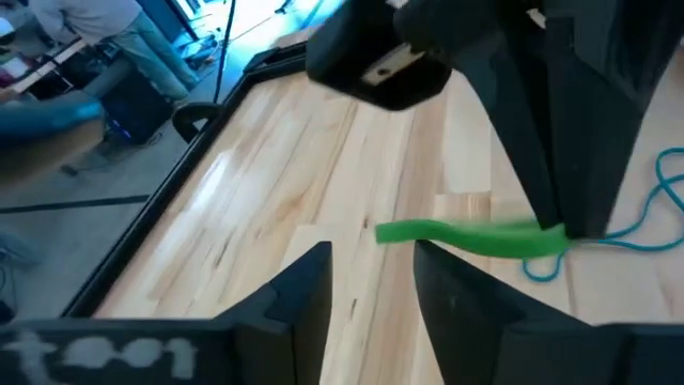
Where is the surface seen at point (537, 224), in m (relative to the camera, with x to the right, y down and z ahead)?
(0.049, 0.007, 0.088)

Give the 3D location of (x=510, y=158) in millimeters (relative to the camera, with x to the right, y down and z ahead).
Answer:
(44, -10, 91)

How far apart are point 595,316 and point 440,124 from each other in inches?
8.54

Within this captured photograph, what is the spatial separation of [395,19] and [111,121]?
349.3cm

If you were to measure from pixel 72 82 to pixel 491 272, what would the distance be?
385.9 cm

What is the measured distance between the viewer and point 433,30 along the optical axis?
0.338 ft

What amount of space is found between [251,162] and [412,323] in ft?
1.009

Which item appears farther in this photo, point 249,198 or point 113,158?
point 113,158

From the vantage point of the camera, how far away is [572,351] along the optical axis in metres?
0.044

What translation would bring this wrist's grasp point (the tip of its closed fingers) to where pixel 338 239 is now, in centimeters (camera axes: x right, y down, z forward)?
(-1.5, 1.9, 19.7)

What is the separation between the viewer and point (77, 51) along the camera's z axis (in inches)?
114.35

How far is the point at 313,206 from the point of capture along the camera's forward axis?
1.141ft

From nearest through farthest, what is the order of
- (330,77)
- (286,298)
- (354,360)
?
(286,298), (330,77), (354,360)

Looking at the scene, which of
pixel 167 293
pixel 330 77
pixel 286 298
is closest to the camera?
pixel 286 298

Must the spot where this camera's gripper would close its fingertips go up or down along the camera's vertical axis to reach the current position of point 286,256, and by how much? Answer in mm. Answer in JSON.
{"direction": "down", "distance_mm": 36}

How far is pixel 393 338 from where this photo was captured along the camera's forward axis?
229mm

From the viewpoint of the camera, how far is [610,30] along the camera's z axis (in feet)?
0.242

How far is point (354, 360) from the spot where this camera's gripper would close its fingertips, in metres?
0.150

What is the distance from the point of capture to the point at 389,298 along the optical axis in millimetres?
249

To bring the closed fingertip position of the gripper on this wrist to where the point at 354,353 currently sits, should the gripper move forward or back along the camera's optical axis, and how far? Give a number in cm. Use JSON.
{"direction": "forward", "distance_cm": 12.4}

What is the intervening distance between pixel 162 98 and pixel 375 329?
3.540 metres

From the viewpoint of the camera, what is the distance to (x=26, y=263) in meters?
2.457

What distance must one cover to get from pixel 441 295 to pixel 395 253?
19.0cm

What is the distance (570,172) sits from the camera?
79mm

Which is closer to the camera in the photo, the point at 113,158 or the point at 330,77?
the point at 330,77

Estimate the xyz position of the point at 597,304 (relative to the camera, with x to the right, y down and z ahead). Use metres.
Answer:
(0.145, 0.062, 0.195)

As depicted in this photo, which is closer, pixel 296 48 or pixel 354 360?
pixel 354 360
